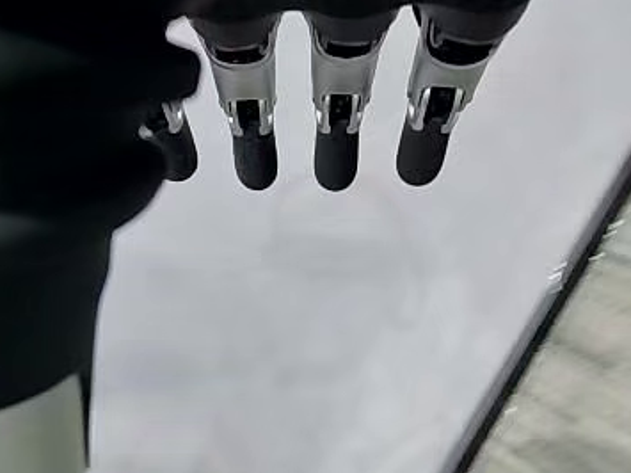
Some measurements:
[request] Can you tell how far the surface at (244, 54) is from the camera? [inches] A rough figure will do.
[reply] 5 in
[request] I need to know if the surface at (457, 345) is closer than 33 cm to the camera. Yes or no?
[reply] no
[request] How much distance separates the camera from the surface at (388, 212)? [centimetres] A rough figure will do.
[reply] 43 cm
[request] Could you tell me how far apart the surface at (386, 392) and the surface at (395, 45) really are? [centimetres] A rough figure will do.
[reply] 30 cm
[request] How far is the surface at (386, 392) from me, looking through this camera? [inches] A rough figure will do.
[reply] 20 in
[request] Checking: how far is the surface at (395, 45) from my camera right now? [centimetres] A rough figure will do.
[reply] 38 cm
